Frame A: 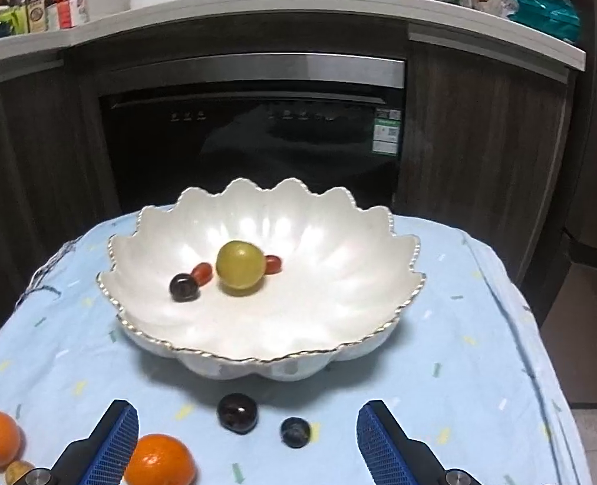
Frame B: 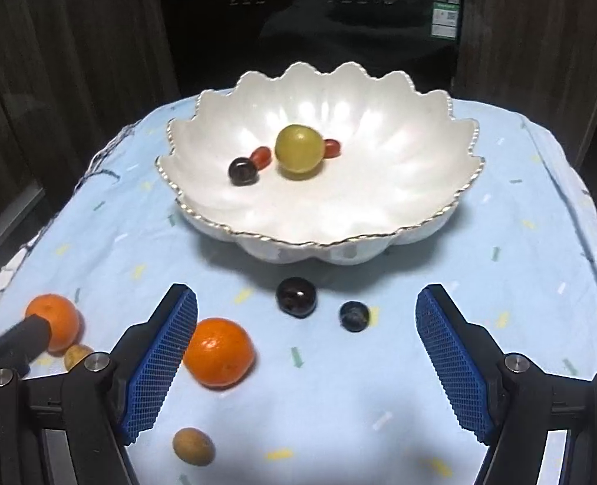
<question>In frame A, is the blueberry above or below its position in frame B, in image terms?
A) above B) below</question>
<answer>B) below</answer>
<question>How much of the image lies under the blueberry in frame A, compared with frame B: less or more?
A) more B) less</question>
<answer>B) less</answer>
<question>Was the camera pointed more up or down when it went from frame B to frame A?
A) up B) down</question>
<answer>A) up</answer>
